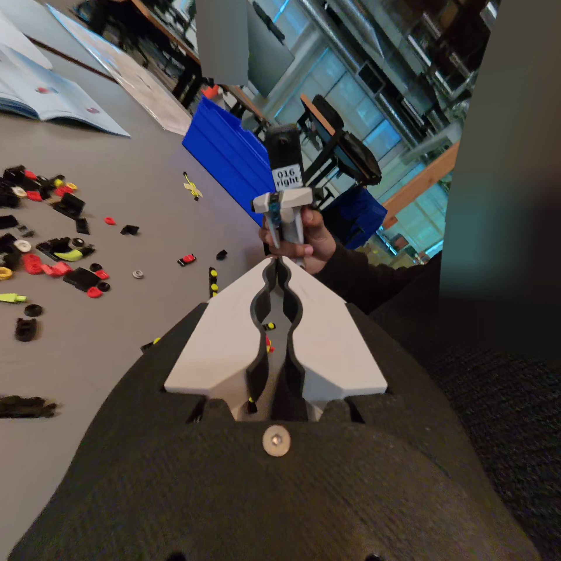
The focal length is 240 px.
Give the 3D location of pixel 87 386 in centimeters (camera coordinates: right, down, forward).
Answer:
(-11.9, 6.5, 14.5)

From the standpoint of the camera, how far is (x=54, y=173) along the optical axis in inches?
8.87

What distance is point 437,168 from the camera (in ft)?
8.099

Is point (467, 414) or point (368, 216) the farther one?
point (368, 216)

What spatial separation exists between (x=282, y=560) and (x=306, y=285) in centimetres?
8.1

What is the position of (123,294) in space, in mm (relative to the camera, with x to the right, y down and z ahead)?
(-133, 12, 200)

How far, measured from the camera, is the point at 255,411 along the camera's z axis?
216mm

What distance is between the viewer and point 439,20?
3207 millimetres

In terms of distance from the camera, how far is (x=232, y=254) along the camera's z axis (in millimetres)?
372

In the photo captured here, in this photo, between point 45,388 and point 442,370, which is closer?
point 45,388

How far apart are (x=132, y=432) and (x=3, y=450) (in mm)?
117

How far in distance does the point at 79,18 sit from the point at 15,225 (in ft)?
12.378

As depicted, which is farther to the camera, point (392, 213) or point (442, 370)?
point (392, 213)

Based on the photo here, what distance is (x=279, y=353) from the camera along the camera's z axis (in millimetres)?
303

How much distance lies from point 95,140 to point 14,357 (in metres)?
0.295

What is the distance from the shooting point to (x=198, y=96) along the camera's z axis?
4119 mm

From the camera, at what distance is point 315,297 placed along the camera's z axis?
0.098 meters
